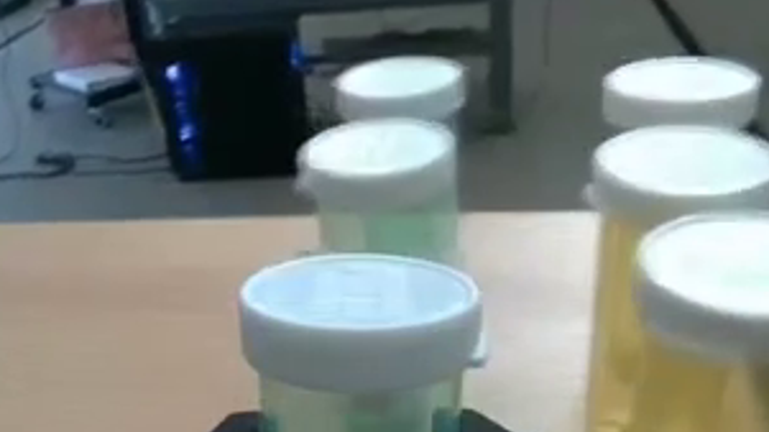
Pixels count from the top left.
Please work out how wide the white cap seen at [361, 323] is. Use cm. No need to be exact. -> 3 cm
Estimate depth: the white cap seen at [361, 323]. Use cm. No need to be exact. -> 9 cm
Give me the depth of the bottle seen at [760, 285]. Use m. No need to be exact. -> 0.09 m
